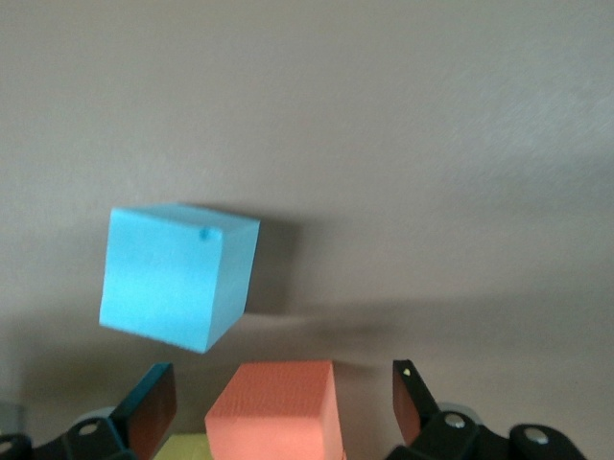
Comparing how far the point at <210, 89> and the point at <177, 333> are from the camera, the nearer is the point at <177, 333>.
The camera sees the point at <119, 342> at a depth of 10.0 in.
In terms of distance to the camera, between the point at <26, 105> and the point at <577, 267> the larger belongs to the point at <26, 105>.
The scene depth at the point at <574, 107> is 7.6 in.
